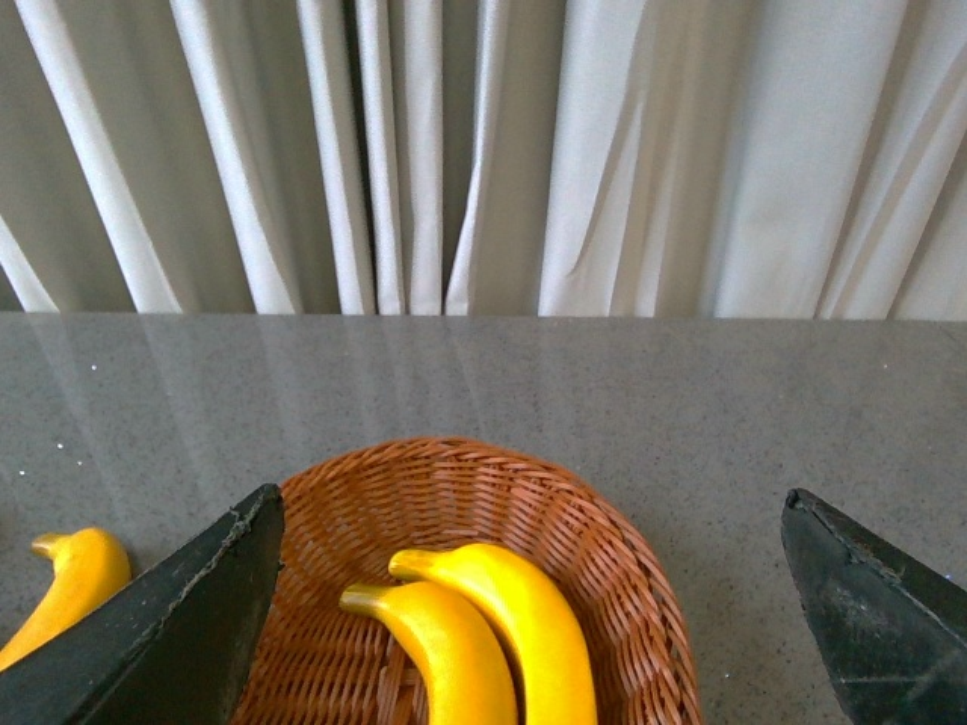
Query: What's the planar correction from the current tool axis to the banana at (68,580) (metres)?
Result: 0.235 m left and 0.193 m down
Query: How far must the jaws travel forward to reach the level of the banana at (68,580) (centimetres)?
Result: About 14.7 cm
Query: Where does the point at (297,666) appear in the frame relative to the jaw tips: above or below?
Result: Below
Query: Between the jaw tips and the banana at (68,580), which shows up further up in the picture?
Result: The jaw tips
